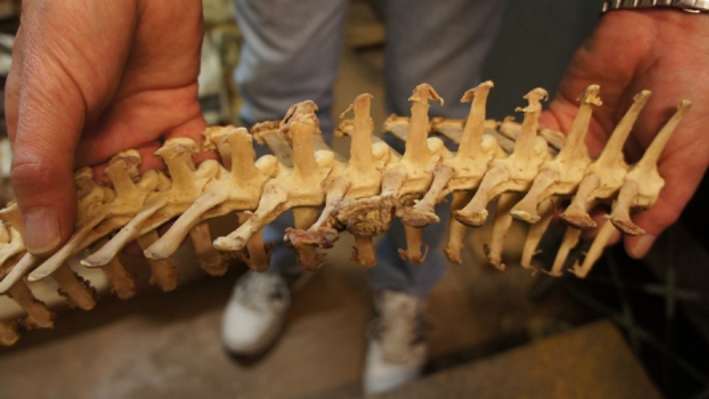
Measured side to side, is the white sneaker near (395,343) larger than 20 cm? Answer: No.
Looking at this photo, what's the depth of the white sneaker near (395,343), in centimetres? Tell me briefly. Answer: The distance between the lens and the white sneaker near (395,343) is 123.8 cm.
